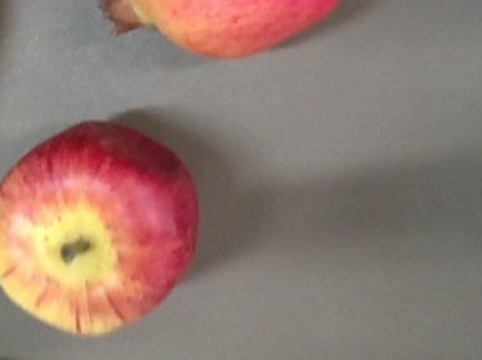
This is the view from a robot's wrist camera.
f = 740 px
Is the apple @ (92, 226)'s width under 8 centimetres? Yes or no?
Yes.
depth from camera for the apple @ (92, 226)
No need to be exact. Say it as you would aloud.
Twenty-three centimetres.
